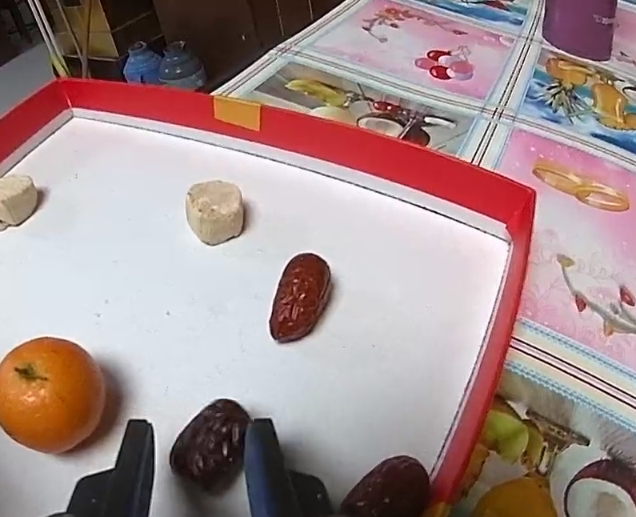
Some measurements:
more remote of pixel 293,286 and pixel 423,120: pixel 423,120
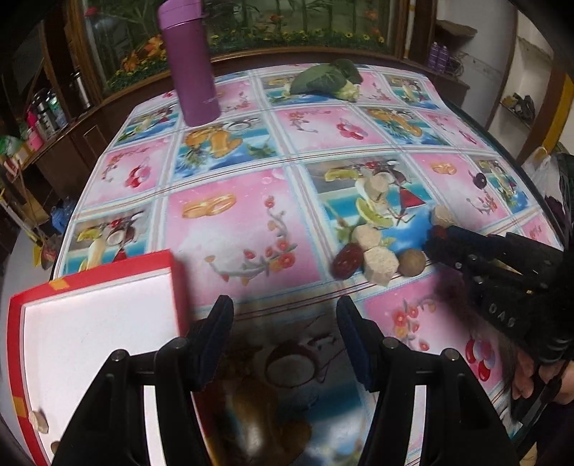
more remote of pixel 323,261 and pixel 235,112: pixel 235,112
